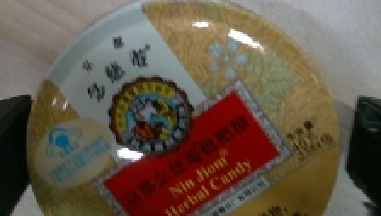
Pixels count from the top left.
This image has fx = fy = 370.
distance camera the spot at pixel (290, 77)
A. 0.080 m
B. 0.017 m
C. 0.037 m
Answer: A.
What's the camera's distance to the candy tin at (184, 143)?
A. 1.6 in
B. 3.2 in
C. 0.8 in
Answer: B.
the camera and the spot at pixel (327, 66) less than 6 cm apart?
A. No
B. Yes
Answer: A.
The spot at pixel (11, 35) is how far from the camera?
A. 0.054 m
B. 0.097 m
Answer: B.
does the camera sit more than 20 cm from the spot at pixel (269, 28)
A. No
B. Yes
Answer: A.
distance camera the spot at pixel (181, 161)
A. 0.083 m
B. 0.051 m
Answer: A.
